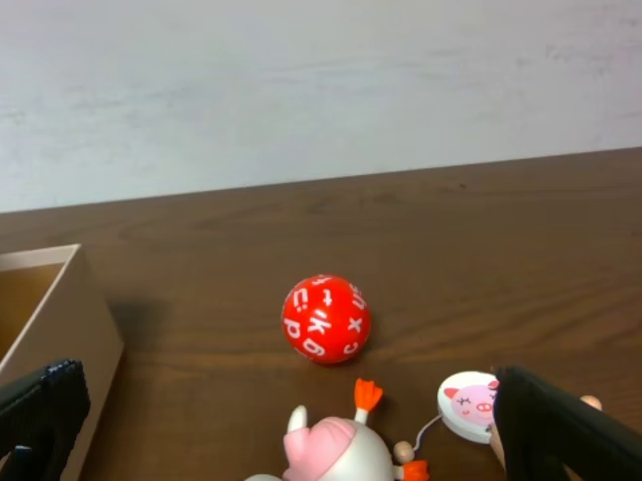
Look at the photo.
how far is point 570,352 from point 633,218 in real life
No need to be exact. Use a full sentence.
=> The distance of point 633,218 from point 570,352 is about 9 inches.
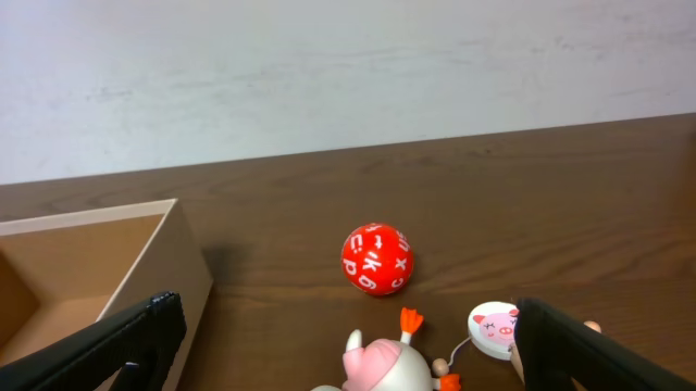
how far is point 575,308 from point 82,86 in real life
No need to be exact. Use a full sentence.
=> The distance of point 82,86 from point 575,308 is about 29 inches.
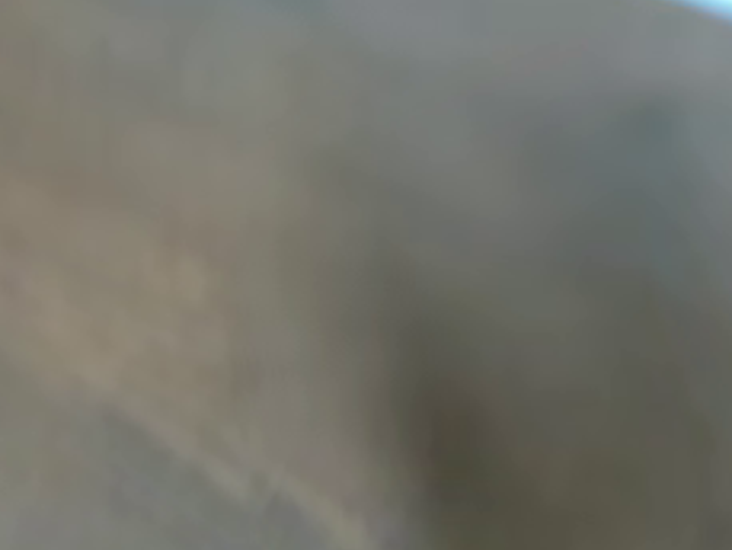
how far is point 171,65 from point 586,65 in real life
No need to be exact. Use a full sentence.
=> The distance of point 586,65 from point 171,65 is about 8 inches.
